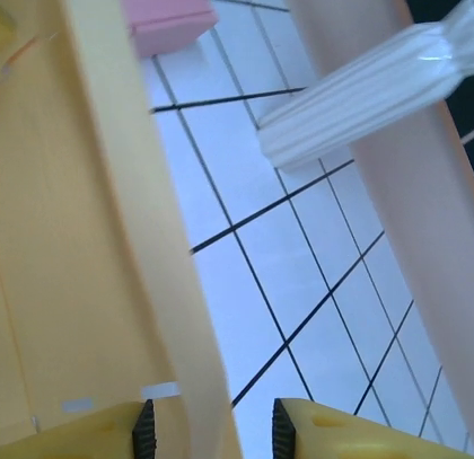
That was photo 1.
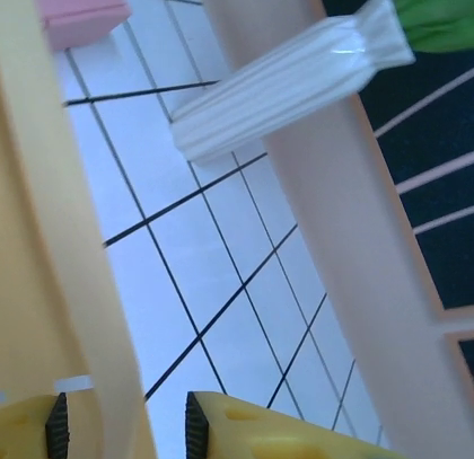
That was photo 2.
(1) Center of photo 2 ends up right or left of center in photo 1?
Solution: right
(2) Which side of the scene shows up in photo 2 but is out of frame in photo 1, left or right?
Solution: right
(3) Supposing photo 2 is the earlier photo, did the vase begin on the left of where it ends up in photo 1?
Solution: yes
